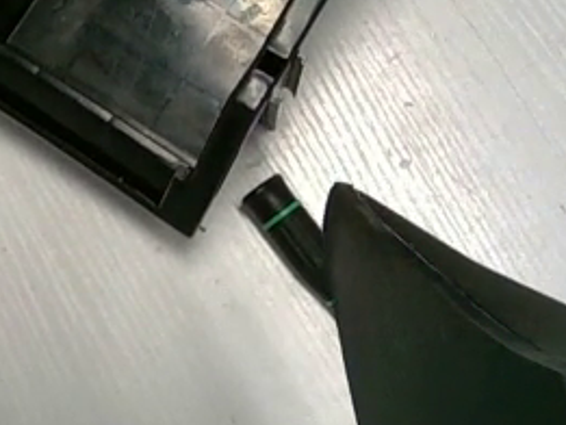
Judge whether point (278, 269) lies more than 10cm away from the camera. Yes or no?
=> Yes.
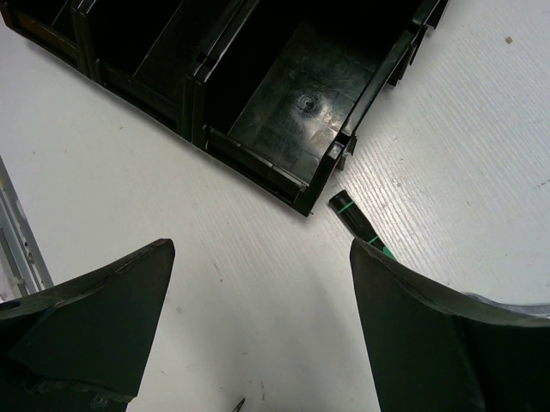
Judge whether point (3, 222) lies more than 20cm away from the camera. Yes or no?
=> Yes.
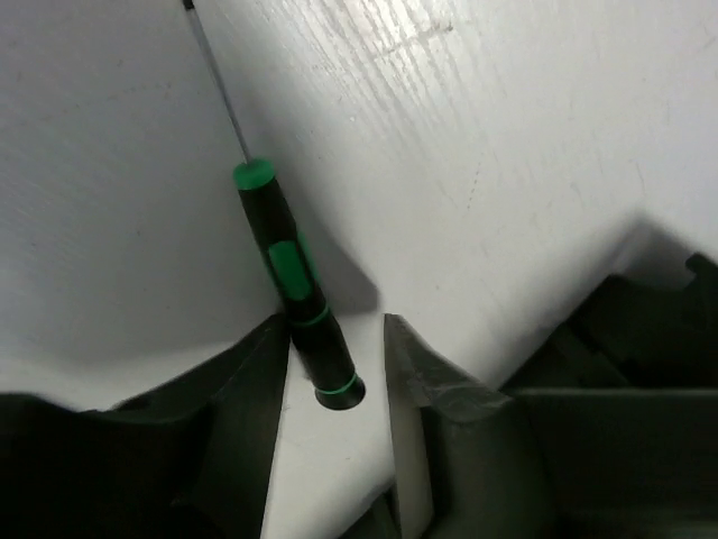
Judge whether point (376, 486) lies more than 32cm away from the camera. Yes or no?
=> No.
